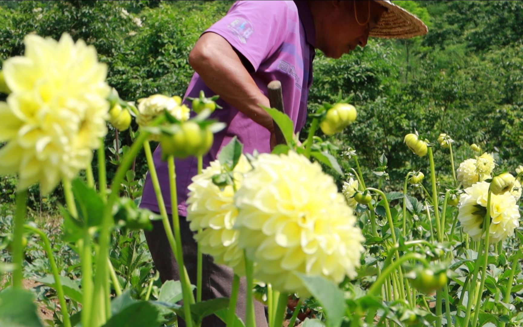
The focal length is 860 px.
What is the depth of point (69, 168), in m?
0.803
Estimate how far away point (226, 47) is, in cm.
179.5
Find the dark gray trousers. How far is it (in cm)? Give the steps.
Position in the image: (209, 271)
Edges: (145, 232), (265, 326)
Size in pixels = sqrt((265 - 145)^2 + (326 - 232)^2) = 152 px
Physical size ≈ 34.1 cm
Distance from the camera = focal length * physical size / size in pixels = 860 * 34.1 / 152 = 192.9 cm
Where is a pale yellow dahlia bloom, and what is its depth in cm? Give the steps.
Position in the image: (295, 222)
Edges: (257, 160), (334, 281)
Size in pixels = sqrt((334 - 257)^2 + (281 - 160)^2) = 143 px
Physical size ≈ 14.9 cm
Distance from the camera = focal length * physical size / size in pixels = 860 * 14.9 / 143 = 89.6 cm
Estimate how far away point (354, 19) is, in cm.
219.6
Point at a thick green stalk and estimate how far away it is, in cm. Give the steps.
Position in the image: (110, 222)
Edges: (91, 319), (155, 120)
Size in pixels = sqrt((155 - 91)^2 + (319 - 120)^2) = 209 px
Physical size ≈ 20.6 cm
Distance from the camera = focal length * physical size / size in pixels = 860 * 20.6 / 209 = 84.8 cm
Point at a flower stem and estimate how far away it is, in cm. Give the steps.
Position in the image: (199, 250)
Edges: (198, 302), (200, 155)
Size in pixels = sqrt((200 - 198)^2 + (302 - 155)^2) = 147 px
Physical size ≈ 18.1 cm
Distance from the camera = focal length * physical size / size in pixels = 860 * 18.1 / 147 = 105.9 cm
